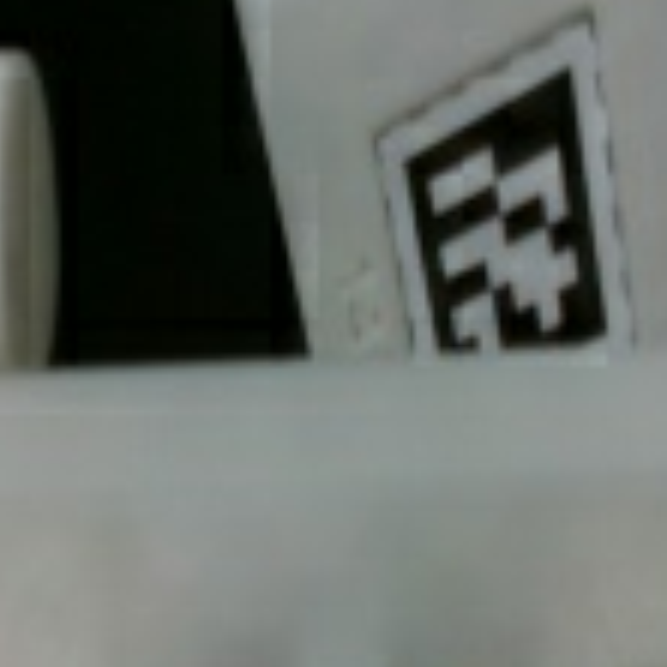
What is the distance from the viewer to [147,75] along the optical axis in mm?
123

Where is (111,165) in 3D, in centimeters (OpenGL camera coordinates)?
(-3.0, 1.3, -12.6)

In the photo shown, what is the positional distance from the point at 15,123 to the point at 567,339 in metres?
0.067

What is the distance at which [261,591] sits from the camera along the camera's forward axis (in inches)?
2.79

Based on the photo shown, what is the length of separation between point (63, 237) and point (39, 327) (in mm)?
32

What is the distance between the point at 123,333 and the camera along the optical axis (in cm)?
13.1

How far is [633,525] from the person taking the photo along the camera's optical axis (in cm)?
7.2

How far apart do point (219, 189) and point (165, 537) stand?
2.39 inches

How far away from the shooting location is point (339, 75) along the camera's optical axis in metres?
0.111

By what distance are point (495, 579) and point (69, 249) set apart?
76 millimetres

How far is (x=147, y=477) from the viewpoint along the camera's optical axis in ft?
0.226

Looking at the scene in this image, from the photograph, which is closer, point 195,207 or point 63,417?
point 63,417

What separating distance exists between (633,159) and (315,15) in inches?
1.52

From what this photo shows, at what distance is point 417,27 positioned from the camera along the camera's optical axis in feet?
0.363

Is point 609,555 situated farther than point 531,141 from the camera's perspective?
No

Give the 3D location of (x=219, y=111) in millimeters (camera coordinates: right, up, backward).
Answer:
(-15, 17, -125)

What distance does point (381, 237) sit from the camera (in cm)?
11.6

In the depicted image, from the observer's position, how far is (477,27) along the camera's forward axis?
11.1 centimetres

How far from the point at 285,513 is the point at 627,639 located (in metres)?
0.027

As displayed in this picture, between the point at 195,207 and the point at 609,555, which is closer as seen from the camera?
the point at 609,555

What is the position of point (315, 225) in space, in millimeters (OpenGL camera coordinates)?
(-2, 7, -115)
